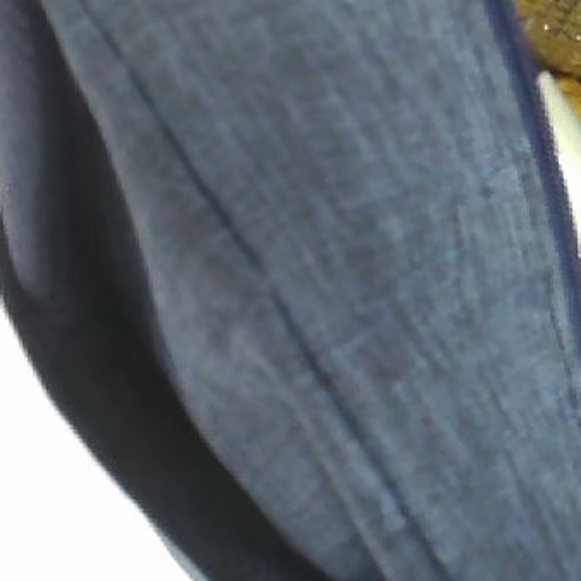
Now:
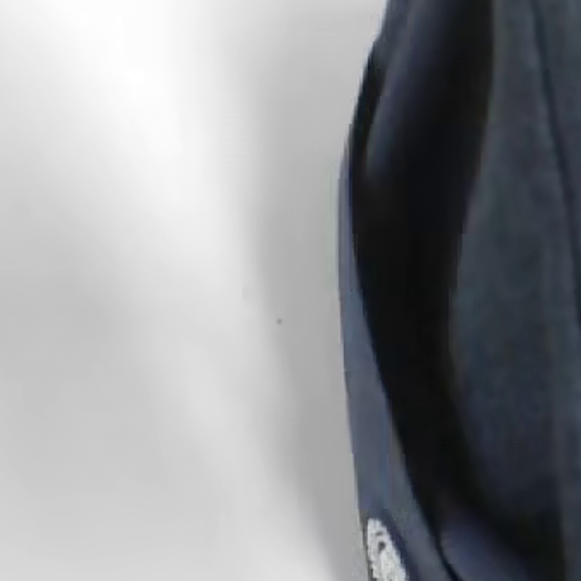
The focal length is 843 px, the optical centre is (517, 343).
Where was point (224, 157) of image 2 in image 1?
out of view
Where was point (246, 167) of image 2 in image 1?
out of view
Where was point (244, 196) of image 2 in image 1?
out of view
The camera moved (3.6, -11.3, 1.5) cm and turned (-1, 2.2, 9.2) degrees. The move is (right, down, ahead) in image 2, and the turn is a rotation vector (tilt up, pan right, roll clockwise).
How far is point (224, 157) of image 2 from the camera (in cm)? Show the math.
In image 1: out of view, so can't triangulate
Estimated depth ~ 24.8 cm
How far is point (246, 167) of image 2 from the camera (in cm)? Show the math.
In image 1: out of view, so can't triangulate
Estimated depth ~ 24.9 cm
